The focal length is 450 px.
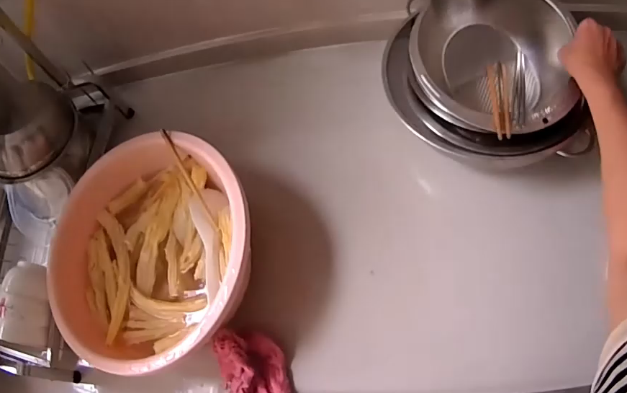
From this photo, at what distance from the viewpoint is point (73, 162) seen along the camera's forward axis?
713 mm

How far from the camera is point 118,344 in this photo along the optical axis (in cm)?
55.0

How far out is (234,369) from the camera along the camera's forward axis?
53.6 centimetres

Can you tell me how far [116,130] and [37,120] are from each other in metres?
0.177

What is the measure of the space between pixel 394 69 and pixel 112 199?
1.579 feet

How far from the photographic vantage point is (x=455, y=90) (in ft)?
2.125

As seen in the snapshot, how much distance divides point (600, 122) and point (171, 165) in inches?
22.15

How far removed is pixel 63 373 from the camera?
0.600 m

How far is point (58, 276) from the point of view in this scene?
1.875 ft

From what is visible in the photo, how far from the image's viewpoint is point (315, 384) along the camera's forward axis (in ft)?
1.817

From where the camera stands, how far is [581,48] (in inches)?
16.54

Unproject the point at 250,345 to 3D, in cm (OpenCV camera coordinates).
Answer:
(-8.6, 19.8, 56.7)

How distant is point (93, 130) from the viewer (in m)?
0.741

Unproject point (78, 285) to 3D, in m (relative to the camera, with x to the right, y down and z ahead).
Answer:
(-0.359, 0.133, 0.598)

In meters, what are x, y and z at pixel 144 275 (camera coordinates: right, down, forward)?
(-0.245, 0.113, 0.601)
